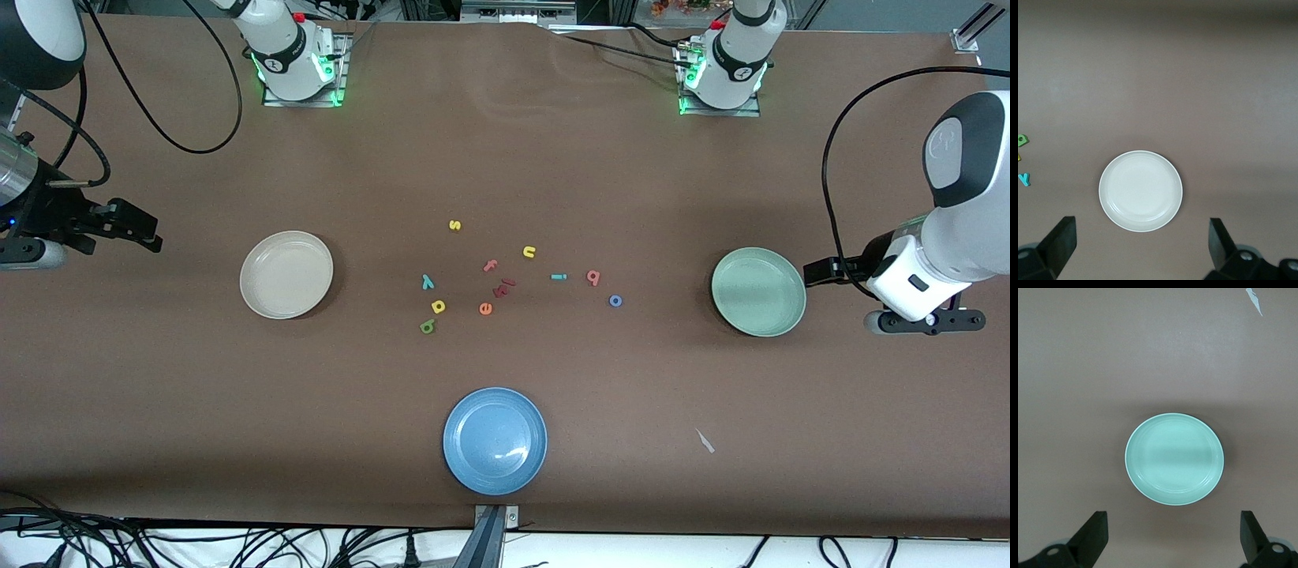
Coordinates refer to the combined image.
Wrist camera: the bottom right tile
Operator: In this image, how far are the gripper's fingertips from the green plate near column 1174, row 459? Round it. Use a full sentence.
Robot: Measured from the fingertips, the green plate near column 1174, row 459 is 12 in away.
